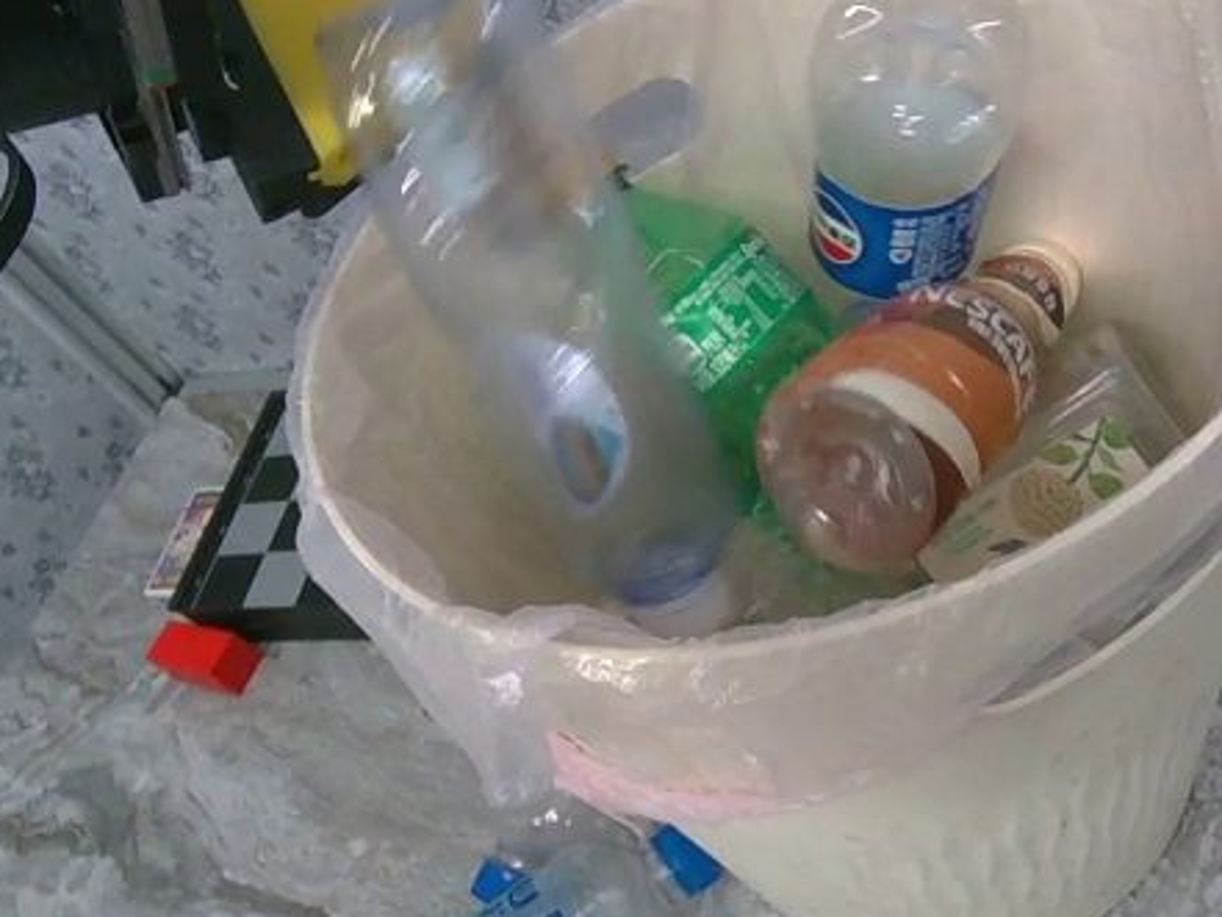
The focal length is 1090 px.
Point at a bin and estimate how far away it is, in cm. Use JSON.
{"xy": [940, 821], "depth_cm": 28.1}
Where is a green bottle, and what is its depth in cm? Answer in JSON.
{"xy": [741, 317], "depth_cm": 34.7}
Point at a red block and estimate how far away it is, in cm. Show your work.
Pixel: (200, 655)
Edges: (158, 640), (253, 672)
Size in the image = √((253 − 158)² + (672 − 640)²) = 100 px
True size ≈ 6.2 cm
Distance = focal length × true size / size in the image = 1090 × 6.2 / 100 = 67.6 cm
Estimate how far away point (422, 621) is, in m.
0.225
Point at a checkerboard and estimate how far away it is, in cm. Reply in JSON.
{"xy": [242, 585], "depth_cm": 65.8}
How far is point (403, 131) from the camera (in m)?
0.246
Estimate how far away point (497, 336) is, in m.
0.270
